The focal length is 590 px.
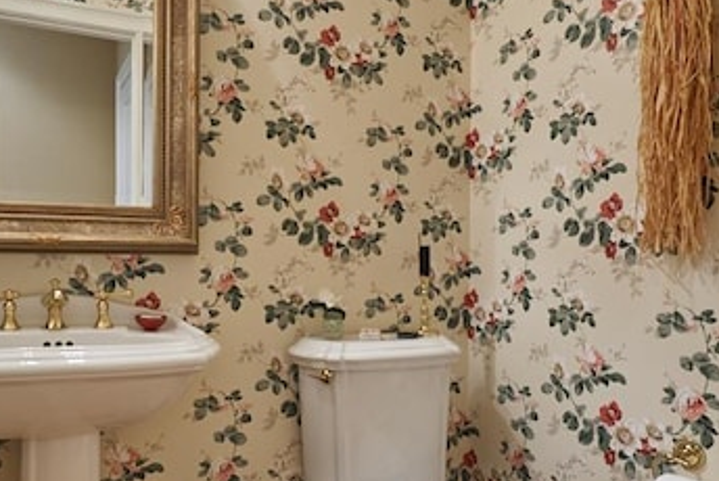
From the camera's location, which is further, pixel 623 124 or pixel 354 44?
pixel 354 44

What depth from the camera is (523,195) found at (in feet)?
6.03

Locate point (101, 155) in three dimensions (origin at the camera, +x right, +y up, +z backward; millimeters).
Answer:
(-665, 214, -1472)

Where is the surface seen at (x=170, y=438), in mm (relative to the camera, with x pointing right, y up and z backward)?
(-512, -532, -1505)

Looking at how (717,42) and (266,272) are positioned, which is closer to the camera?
(717,42)

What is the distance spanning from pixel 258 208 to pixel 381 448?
75cm

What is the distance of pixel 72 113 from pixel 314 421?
103cm

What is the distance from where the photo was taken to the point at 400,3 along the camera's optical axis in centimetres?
194

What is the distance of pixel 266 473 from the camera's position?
164cm

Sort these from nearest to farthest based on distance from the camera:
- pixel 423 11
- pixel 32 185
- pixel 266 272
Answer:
pixel 32 185, pixel 266 272, pixel 423 11

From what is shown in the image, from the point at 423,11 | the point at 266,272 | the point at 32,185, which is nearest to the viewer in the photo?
the point at 32,185

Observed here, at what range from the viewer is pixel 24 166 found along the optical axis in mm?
1387

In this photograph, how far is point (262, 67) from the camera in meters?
1.70

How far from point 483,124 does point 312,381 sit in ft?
3.28

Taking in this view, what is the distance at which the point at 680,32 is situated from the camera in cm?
141

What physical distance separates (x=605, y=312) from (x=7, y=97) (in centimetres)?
159

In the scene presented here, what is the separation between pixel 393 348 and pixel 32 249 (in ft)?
3.14

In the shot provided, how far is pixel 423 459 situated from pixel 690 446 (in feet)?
2.07

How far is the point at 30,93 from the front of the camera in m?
1.41

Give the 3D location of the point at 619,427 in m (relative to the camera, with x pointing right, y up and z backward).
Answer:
(0.64, -0.47, -1.53)

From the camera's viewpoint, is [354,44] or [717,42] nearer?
[717,42]

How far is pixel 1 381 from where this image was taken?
3.07 feet

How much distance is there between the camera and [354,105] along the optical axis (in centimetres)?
184
